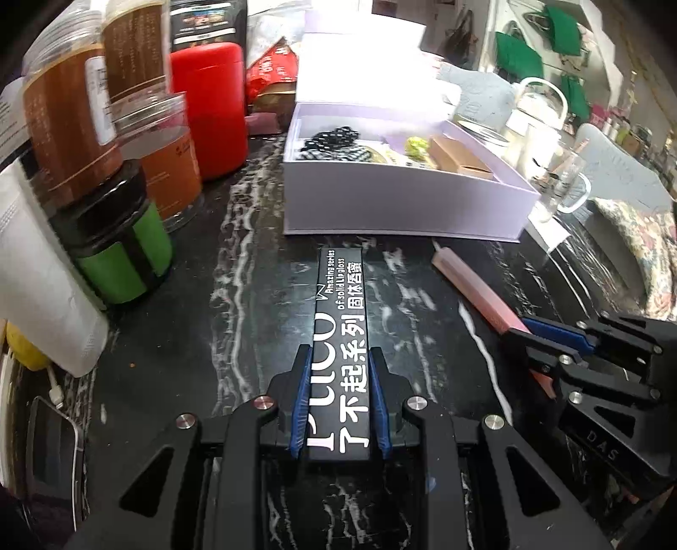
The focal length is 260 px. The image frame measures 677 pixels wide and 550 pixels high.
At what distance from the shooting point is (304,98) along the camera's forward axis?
281 millimetres

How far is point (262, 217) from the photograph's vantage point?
0.664 ft

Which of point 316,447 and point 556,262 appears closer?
point 316,447

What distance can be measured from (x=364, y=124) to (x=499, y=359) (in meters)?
0.332

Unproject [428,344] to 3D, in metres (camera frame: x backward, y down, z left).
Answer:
(-0.139, 0.033, -0.052)

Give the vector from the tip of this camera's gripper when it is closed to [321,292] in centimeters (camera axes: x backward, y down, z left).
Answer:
(-0.3, -3.2, 0.8)

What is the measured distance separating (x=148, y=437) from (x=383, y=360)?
126mm

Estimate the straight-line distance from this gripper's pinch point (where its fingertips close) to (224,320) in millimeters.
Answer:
67

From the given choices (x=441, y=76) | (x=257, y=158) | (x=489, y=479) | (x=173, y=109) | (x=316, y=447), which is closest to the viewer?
(x=489, y=479)

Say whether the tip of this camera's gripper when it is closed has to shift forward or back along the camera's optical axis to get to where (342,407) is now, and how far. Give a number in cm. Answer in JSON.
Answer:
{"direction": "back", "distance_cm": 3.4}

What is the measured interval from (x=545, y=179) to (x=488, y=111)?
506 millimetres

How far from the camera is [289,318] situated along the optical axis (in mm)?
144

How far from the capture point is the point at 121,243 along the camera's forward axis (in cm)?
11.0

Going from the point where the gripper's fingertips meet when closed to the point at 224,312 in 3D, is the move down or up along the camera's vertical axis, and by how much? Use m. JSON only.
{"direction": "up", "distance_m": 0.019}

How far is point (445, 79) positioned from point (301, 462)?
104.2 centimetres

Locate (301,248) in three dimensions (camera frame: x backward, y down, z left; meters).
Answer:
(-0.181, -0.026, 0.025)

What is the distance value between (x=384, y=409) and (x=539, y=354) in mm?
100

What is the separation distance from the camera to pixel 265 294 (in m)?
0.154

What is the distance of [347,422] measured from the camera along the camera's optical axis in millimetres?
93

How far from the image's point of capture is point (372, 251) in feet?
0.603

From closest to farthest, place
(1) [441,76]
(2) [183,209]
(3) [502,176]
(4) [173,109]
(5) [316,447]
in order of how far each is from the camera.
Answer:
(5) [316,447] → (4) [173,109] → (2) [183,209] → (3) [502,176] → (1) [441,76]

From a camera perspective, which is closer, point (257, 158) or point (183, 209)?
point (183, 209)

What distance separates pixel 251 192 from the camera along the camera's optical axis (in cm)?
22.8

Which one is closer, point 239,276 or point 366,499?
point 366,499

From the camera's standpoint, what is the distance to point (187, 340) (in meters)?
0.129

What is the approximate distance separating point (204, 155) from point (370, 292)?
21.4 cm

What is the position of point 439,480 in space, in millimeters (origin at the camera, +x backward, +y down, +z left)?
(-47, 47, -25)
